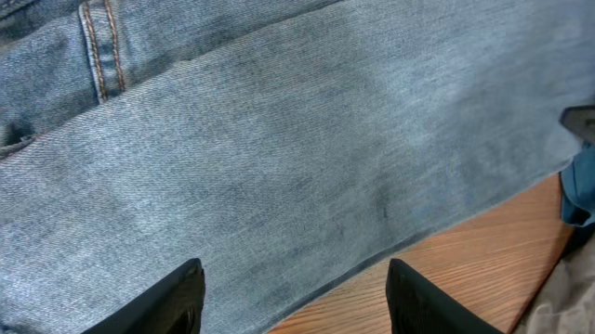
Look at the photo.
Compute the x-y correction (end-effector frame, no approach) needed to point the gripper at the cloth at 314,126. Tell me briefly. 0.011 m to the right and 0.009 m up, roughly.
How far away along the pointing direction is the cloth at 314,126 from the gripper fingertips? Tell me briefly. 0.119 m along the approach axis.
